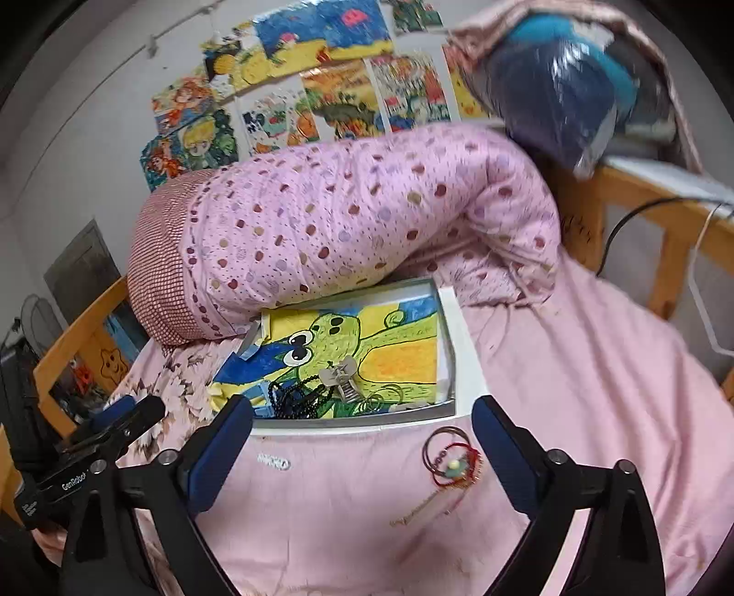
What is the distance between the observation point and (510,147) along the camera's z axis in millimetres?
335

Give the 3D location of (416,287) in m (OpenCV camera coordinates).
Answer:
(0.092, -0.055, 0.474)

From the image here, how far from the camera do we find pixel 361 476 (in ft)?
0.893

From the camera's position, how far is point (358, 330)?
0.464 m

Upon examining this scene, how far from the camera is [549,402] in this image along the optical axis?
255 mm

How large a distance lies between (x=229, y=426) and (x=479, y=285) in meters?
0.433

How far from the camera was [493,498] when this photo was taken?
20.5 cm

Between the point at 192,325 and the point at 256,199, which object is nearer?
the point at 256,199

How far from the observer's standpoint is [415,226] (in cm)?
38.2

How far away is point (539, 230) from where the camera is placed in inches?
13.64

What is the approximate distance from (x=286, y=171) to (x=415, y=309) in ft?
1.178

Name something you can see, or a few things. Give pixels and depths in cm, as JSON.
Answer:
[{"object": "pink bedsheet", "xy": [573, 389], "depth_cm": 24.9}]

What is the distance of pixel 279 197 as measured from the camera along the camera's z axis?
457mm

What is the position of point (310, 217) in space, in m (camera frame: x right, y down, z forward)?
(-0.083, -0.163, 0.427)

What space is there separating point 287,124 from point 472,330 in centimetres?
101.5

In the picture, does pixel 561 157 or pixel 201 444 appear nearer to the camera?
pixel 201 444

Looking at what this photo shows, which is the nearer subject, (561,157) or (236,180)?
(561,157)

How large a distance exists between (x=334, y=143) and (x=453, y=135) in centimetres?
27.8
